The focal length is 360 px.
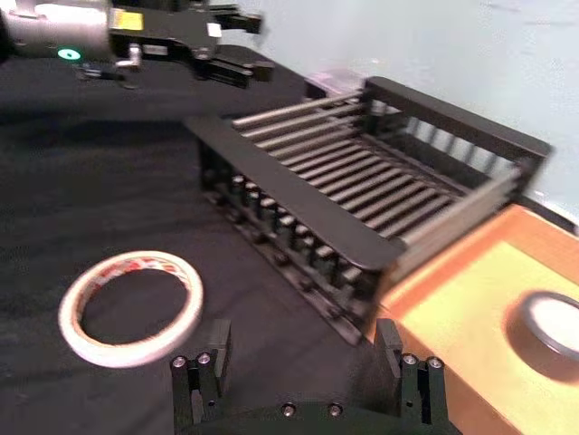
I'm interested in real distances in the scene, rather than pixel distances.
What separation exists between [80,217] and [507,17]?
483mm

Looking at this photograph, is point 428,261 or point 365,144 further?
point 365,144

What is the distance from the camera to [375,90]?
16.69 inches

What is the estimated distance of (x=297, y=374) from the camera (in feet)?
0.74

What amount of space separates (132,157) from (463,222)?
0.36 metres

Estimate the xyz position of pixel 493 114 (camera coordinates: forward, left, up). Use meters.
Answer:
(0.425, -0.243, 0.130)

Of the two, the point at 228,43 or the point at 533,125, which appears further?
the point at 228,43

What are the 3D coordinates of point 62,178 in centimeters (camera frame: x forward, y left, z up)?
(37.3, 24.1, 4.7)

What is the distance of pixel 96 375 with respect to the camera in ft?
0.71

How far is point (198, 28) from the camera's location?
0.34 meters

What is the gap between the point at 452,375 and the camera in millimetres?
198

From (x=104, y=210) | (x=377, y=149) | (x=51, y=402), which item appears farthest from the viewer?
(x=377, y=149)

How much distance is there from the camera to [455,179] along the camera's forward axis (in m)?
0.39

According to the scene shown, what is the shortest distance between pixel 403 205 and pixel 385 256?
0.19 metres

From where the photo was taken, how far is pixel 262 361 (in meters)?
0.23

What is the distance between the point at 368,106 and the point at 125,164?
29.7 cm

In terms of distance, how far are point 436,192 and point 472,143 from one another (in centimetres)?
6.1

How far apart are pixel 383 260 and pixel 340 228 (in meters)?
0.03

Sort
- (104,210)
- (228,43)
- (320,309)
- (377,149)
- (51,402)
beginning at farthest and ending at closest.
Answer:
(228,43) → (377,149) → (104,210) → (320,309) → (51,402)

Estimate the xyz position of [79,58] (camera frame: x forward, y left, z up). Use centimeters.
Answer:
(32.7, 19.7, 15.2)

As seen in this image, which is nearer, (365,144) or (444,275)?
(444,275)

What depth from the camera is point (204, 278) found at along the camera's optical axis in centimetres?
28.2

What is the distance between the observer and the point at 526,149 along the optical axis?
315 millimetres
